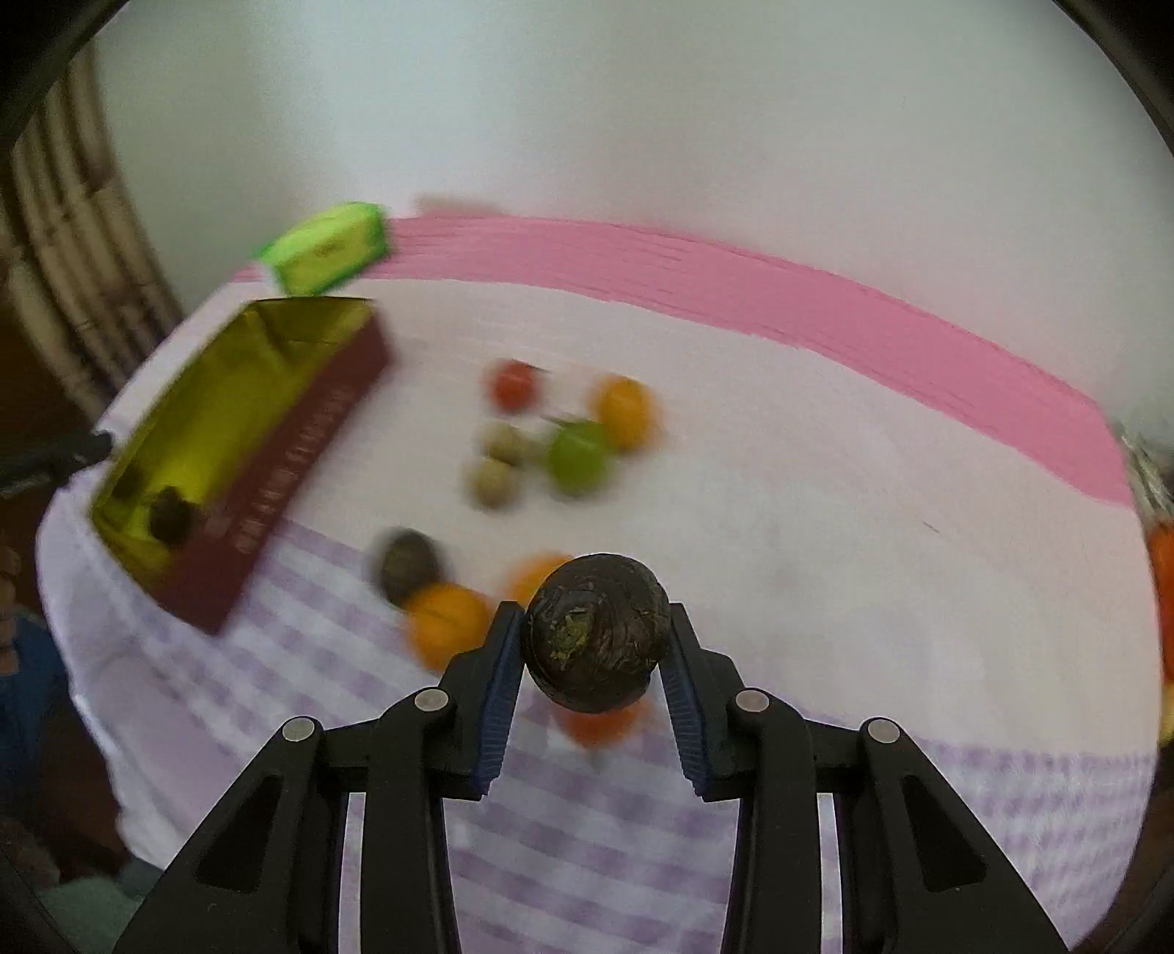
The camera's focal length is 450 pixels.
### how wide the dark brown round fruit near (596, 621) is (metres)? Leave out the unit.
0.034

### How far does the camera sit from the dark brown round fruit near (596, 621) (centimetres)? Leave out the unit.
10.1

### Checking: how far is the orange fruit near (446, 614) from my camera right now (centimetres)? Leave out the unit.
16.7

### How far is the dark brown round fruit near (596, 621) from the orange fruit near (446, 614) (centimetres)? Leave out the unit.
8.9

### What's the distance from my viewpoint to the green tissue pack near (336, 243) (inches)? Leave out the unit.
13.6

